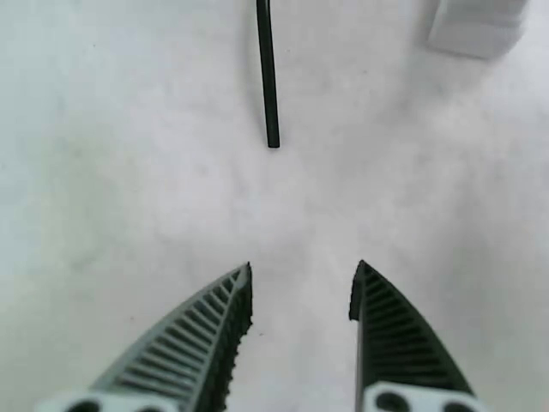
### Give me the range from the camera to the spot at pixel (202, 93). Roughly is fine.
It's about 7in away.

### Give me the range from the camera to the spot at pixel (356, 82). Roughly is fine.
It's about 6in away.

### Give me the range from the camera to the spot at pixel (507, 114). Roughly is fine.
It's about 6in away.

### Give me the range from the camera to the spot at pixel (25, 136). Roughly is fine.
It's about 7in away.

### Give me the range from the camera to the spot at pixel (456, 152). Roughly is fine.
It's about 6in away.

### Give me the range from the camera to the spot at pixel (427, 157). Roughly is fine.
It's about 6in away.

